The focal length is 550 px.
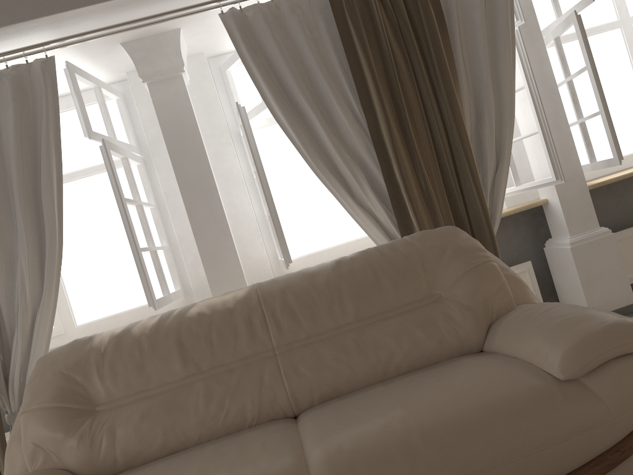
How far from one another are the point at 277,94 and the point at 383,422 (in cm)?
178

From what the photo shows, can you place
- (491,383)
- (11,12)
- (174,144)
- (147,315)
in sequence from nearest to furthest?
(491,383) → (11,12) → (174,144) → (147,315)

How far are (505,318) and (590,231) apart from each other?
1723mm

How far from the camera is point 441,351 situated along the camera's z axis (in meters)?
1.92

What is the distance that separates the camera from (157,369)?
1910mm

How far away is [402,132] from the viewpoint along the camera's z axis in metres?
2.74

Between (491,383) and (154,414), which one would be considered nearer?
(491,383)

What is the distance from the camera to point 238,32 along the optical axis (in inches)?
107

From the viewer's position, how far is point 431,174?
9.09ft

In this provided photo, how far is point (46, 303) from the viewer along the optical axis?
2601mm

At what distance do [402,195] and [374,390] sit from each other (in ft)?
3.95

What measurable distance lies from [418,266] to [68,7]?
6.34 ft

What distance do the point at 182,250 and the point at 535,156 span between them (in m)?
2.26

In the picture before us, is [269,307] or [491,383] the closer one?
[491,383]

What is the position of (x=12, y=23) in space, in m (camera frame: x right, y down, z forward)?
(-1.36, -0.95, 2.44)

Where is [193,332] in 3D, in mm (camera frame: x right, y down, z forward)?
(-441, 341, 1970)

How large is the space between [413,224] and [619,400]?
56.4 inches

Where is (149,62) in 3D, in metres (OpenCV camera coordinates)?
(-0.92, -0.96, 3.00)

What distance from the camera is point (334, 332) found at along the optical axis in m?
1.96

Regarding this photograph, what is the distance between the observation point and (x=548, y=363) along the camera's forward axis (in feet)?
4.99

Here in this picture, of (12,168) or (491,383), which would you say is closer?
(491,383)

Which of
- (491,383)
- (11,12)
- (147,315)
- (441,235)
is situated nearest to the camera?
(491,383)

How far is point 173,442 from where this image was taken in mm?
1810
